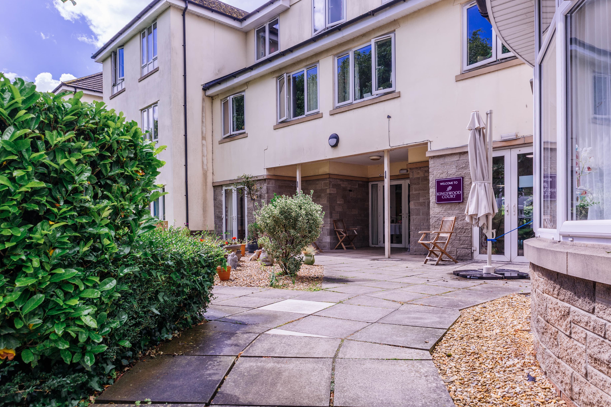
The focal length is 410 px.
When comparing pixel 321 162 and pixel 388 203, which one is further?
pixel 321 162

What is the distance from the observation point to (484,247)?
25.3ft

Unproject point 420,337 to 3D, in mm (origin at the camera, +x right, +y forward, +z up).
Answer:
(891, 3155, -1038)

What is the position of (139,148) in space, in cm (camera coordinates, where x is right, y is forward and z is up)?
(-115, 283, 38)

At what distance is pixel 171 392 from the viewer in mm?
2360

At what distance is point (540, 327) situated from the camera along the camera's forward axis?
257cm

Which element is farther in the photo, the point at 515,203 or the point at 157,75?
the point at 157,75

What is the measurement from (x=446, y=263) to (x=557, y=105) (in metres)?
5.72

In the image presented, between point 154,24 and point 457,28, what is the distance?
34.9ft

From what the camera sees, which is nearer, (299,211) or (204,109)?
(299,211)

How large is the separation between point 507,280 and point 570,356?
390 cm

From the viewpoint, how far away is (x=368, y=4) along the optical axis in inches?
435

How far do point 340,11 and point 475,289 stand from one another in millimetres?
9703

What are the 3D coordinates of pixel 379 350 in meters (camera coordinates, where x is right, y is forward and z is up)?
(0.53, 2.92, -1.05)

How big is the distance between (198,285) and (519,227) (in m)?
5.79

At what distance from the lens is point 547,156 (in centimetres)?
283

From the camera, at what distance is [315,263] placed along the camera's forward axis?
8.72 m

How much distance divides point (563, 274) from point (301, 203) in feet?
14.8

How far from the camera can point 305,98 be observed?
11.1 meters

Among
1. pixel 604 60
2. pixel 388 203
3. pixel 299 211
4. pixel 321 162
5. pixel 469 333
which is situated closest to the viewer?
pixel 604 60

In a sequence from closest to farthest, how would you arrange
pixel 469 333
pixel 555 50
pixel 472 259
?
pixel 555 50, pixel 469 333, pixel 472 259

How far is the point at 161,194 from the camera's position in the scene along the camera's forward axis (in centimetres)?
304

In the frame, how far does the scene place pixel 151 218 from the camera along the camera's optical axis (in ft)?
9.44
